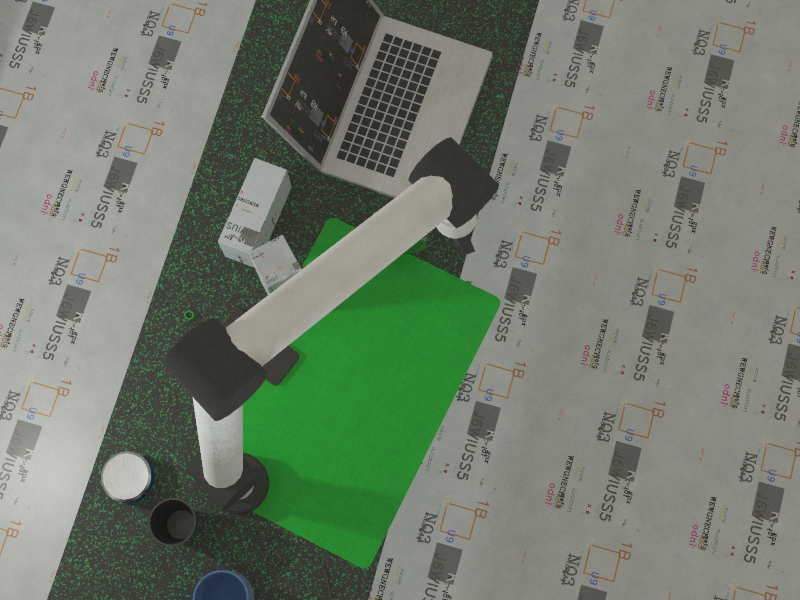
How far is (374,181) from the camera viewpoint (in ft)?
7.052

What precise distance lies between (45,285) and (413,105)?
111.9 centimetres

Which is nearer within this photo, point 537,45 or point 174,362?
point 174,362

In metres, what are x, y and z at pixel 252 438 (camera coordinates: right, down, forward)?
(-0.255, 0.240, 2.049)

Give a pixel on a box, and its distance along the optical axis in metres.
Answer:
[255,211], 2.048 metres

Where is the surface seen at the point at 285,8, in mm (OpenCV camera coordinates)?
(-217, -553, 2244)

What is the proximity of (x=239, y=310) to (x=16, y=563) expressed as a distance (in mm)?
990

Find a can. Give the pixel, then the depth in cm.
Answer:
[127,477], 199.8 cm

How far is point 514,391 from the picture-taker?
2.755m

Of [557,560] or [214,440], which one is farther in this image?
[557,560]

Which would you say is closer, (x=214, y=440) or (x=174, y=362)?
(x=174, y=362)

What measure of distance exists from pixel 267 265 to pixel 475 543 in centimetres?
104.7

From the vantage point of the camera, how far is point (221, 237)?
2.037 meters

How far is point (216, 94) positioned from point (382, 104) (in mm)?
868

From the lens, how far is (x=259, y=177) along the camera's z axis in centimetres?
206.3

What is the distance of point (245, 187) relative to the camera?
6.754ft

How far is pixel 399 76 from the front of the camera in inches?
86.55

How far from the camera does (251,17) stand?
7.346ft

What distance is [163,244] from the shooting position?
9.306 feet
